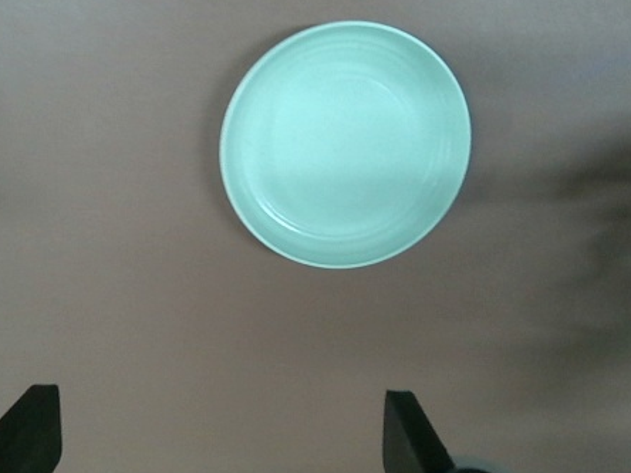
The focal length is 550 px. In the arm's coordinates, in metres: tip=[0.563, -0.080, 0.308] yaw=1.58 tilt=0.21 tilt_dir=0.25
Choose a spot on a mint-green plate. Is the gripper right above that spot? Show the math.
Mint-green plate: at (346, 129)
Where the gripper would land: (225, 187)
Error right in the picture ≈ 0.100 m
Error up in the picture ≈ 0.039 m
Picture right, in the arm's axes = (cos(yaw), sin(yaw)) = (cos(1.58), sin(1.58)) = (-0.009, 1.000)
Picture up, in the arm's axes = (-sin(yaw), cos(yaw)) = (-1.000, -0.009)
Move = error right × picture right + error up × picture up = 0.100 × (-0.009, 1.000) + 0.039 × (-1.000, -0.009) = (-0.040, 0.100) m
Goal = tip + move = (0.563, -0.080) + (-0.040, 0.100) = (0.523, 0.020) m
Length of the move = √((-0.040)² + 0.100²) = 0.108 m
Lined up (within 0.02 m)? 0.108 ≥ 0.02, so no
